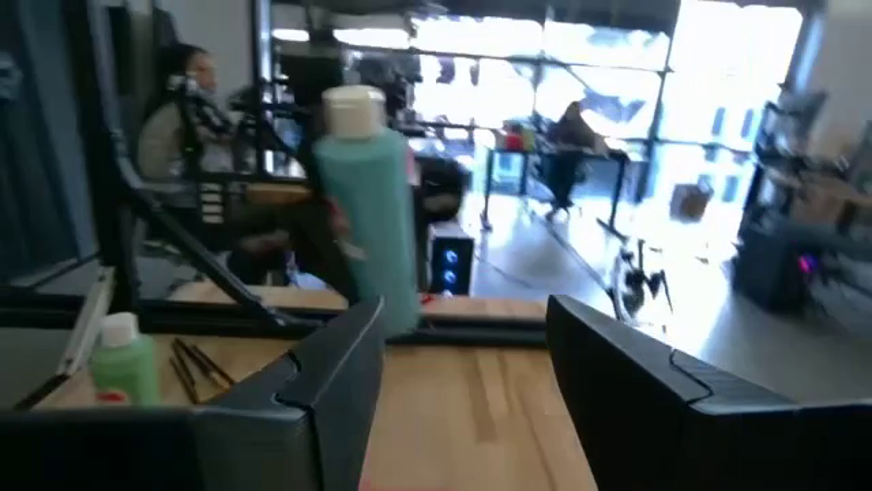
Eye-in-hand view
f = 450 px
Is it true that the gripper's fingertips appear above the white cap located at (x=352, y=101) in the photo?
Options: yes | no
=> no
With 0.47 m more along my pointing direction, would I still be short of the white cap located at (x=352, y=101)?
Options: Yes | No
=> No
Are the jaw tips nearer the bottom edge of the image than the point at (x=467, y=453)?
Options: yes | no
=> no
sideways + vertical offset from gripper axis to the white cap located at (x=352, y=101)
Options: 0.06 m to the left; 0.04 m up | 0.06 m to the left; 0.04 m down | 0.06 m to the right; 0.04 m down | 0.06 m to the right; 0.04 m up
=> 0.06 m to the left; 0.04 m up
